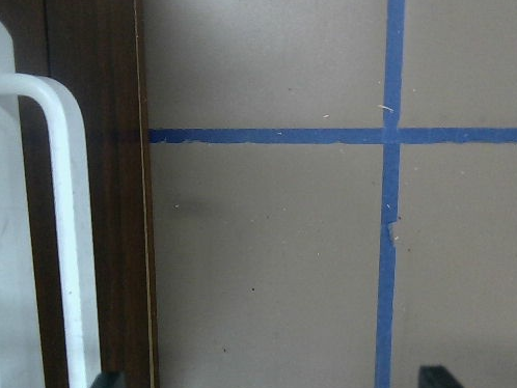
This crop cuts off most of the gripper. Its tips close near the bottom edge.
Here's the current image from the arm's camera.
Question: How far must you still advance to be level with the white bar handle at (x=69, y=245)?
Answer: The white bar handle at (x=69, y=245) is 0.5 inches ahead.

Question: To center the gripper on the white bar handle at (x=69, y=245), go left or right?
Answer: My answer: left.

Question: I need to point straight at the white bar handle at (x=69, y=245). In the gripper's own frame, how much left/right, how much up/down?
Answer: To center the white bar handle at (x=69, y=245) on the tool axis, the gripper moves 2.7 inches to the left and 1.7 inches up.

